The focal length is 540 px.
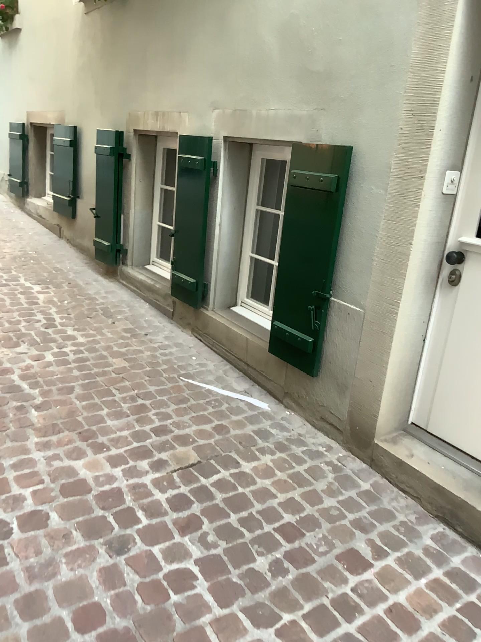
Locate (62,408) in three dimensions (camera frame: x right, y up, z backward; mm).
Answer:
(-802, -429, -2426)

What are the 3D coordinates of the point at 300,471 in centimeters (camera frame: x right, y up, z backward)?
(25, -65, -221)

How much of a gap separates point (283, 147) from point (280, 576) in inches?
83.9

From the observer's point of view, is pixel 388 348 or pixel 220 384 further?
pixel 220 384

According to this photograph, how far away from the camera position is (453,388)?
2174mm

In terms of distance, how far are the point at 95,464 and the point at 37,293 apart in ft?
6.88

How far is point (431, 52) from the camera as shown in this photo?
1.90m

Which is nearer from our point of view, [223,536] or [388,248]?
[223,536]

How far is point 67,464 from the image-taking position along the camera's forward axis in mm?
2049

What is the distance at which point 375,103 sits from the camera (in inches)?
82.8

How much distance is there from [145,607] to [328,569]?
0.60 m

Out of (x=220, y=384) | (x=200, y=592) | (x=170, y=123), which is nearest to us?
(x=200, y=592)

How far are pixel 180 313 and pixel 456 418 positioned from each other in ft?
6.56

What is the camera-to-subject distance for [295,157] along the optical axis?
2391 millimetres

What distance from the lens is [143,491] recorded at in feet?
6.42

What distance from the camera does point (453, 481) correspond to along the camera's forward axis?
202 cm

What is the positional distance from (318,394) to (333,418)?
0.13 meters

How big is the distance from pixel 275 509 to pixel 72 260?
11.3 ft

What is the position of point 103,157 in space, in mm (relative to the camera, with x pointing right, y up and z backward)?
(-1101, 1254, -4309)

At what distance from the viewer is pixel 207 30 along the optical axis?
3107 millimetres

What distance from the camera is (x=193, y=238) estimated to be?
3.42m

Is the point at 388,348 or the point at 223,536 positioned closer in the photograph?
the point at 223,536

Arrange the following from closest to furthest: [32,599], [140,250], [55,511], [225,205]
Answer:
[32,599] → [55,511] → [225,205] → [140,250]
